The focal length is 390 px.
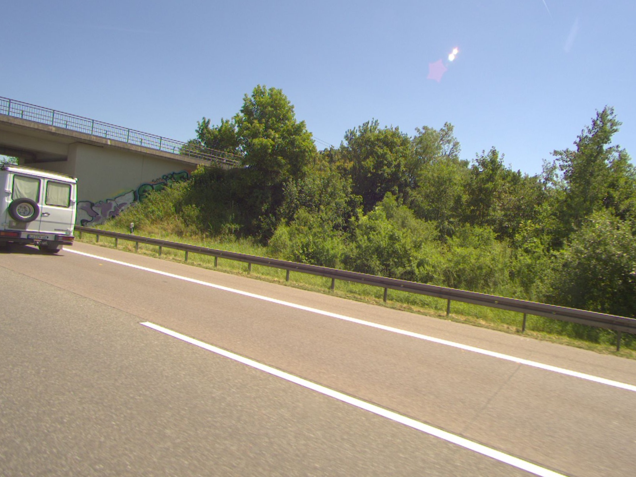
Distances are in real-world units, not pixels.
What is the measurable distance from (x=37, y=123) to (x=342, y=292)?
87.9ft

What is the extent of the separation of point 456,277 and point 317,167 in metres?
20.8

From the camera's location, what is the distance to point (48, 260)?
12.4 meters

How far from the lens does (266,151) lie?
97.5 feet

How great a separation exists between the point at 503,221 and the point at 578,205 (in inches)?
462

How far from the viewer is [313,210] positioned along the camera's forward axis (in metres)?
29.0

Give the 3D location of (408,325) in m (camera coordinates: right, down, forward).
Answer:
(1.99, 1.86, 8.51)

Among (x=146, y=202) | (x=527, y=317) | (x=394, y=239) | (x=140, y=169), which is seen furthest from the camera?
(x=140, y=169)

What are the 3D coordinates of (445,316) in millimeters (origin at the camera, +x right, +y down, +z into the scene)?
(3602, 2120, 10845)

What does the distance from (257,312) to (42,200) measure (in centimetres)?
866

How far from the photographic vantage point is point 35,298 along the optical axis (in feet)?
23.1

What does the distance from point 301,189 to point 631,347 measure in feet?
89.0

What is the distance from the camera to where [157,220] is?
28.5 metres

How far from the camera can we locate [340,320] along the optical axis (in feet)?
27.0

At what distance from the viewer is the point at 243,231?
29234 mm

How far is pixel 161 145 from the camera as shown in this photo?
3613 cm

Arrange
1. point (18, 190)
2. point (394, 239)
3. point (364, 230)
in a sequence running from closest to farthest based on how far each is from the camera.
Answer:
point (18, 190) → point (394, 239) → point (364, 230)

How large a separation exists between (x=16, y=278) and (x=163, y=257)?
1006 cm

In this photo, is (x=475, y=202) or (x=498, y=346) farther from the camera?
(x=475, y=202)

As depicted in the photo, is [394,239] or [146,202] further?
[146,202]

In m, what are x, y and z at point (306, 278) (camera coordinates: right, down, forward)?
(-0.47, 1.58, 16.38)

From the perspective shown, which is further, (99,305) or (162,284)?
(162,284)

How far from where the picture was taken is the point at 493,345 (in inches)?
296
